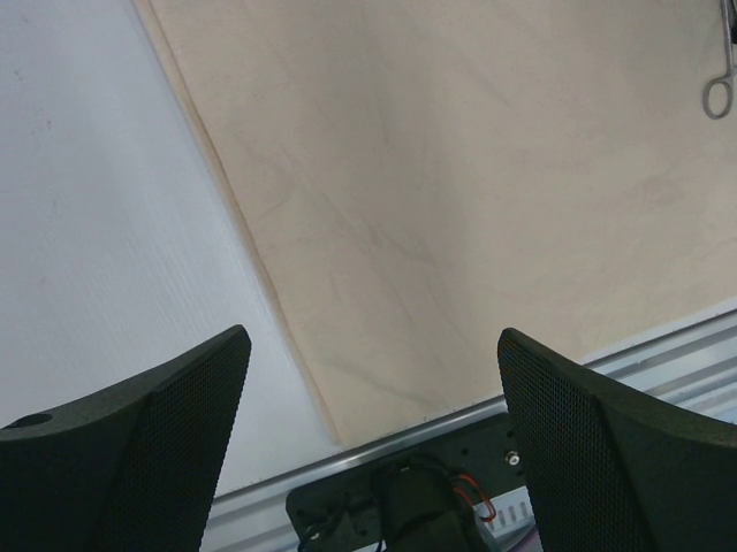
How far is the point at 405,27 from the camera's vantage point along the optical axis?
0.286 metres

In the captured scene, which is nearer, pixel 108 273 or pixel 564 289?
pixel 108 273

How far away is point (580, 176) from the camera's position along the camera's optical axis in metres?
0.328

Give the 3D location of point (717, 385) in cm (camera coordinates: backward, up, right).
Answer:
(-39.2, -9.4, 30.2)

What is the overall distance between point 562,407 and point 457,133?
24.4cm

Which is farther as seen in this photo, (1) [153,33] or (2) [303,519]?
(2) [303,519]

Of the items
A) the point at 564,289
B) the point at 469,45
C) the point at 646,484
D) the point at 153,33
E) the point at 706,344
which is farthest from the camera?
the point at 706,344

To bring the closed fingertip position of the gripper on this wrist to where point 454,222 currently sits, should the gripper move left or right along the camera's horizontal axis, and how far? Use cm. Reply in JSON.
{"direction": "right", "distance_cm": 5.7}

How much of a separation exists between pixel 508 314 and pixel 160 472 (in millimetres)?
295

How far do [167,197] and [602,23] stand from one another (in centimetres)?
31.5

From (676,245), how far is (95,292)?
1.417 feet

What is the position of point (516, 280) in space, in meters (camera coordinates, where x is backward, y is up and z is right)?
(-0.340, -0.001, 0.106)

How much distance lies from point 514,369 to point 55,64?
0.307m

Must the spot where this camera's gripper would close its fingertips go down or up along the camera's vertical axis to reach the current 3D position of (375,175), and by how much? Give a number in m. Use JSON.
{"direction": "up", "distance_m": 0.091}

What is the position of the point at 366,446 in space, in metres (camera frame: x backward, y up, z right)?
(-0.356, -0.133, -0.007)

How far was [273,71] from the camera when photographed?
281 millimetres

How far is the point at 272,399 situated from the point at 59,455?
28.3 cm

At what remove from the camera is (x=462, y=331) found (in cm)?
34.4

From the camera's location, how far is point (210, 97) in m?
0.278

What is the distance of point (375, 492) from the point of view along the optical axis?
0.359 metres

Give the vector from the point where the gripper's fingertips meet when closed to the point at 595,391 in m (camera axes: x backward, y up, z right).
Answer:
(0.057, -0.003, 0.047)

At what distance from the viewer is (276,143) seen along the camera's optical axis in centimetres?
29.1

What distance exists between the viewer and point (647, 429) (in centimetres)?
7.0

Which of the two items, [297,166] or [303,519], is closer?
[297,166]

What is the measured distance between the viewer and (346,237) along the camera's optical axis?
31.3cm

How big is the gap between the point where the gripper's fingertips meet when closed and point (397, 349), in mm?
194

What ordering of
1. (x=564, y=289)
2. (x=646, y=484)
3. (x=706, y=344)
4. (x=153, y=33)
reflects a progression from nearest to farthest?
1. (x=646, y=484)
2. (x=153, y=33)
3. (x=564, y=289)
4. (x=706, y=344)
